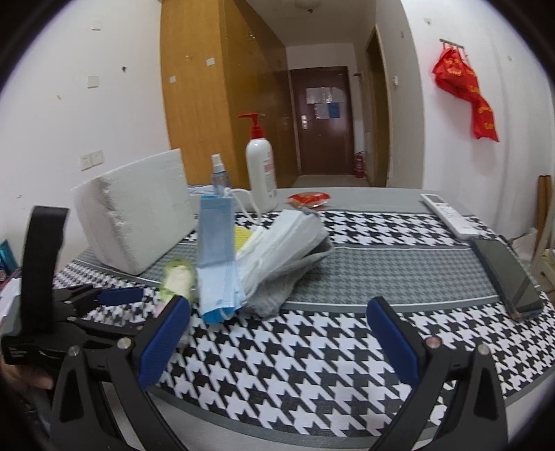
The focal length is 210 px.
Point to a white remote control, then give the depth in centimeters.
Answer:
[447,215], 28.6 centimeters

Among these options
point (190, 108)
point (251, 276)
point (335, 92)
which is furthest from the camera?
point (335, 92)

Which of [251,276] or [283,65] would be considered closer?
[251,276]

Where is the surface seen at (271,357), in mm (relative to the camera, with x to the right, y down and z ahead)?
(-5, 99, 153)

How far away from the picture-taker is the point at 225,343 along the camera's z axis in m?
0.169

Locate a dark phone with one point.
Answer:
(506, 274)

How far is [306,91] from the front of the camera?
3072 mm

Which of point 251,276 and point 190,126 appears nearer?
point 251,276

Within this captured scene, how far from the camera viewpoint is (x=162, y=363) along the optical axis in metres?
0.069

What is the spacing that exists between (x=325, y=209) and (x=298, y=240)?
22.1cm

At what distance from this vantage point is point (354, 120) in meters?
3.123

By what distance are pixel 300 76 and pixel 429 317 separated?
402.3cm

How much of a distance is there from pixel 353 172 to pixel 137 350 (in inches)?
156.91

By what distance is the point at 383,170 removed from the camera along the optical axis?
7.996 feet

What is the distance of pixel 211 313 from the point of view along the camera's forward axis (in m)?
0.169

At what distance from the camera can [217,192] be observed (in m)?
0.455

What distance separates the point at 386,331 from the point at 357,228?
260mm

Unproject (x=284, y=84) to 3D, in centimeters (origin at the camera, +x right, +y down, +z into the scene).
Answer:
(11.3, -240.0, 275.2)

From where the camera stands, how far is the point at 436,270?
0.682ft
